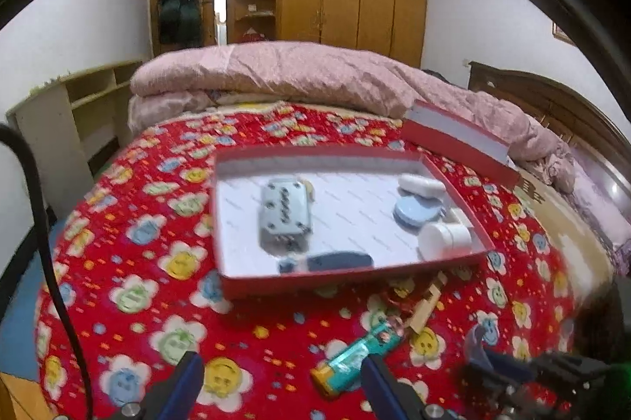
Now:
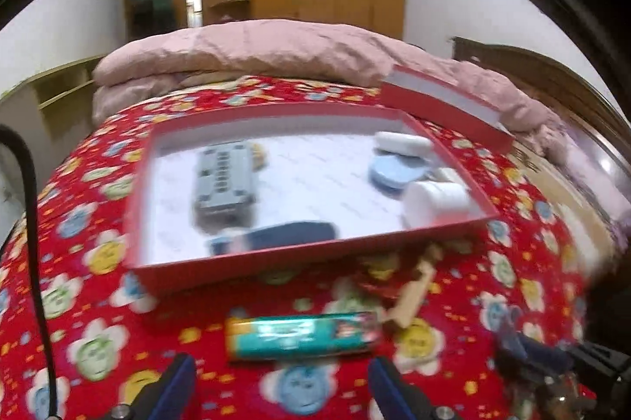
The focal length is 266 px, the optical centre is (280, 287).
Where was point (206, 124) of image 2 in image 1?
[262, 157]
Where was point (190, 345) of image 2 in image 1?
[261, 340]
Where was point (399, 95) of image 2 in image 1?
[419, 132]
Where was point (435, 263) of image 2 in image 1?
[442, 287]
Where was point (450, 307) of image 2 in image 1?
[451, 320]
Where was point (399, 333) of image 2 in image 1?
[414, 337]
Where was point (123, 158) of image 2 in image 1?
[180, 176]
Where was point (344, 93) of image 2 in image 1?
[370, 126]
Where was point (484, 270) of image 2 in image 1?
[480, 293]
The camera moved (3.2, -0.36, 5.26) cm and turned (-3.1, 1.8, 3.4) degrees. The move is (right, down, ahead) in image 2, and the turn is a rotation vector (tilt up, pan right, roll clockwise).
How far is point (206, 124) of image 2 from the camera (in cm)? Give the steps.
Same point in image 1: (262, 157)
Lens distortion: too large to triangulate
Estimated depth ≈ 21.3 cm
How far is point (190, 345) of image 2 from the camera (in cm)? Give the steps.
Same point in image 1: (261, 340)
Lens distortion: small
With the camera's turn undone = (261, 340) rotated by (3.1, -1.8, -3.4) degrees = (256, 327)
Shift in x = 256 − 190 = 66 px
Pixels from centre = 256 − 280 = -24 px
Depth = (focal length × move right − pixels from centre × move ahead) ÷ shift = (266 × 3.2 − (-24) × 5.26) ÷ 66 = (851.2 − (-126.24)) ÷ 66 = 977.44 ÷ 66 = 14.8 cm
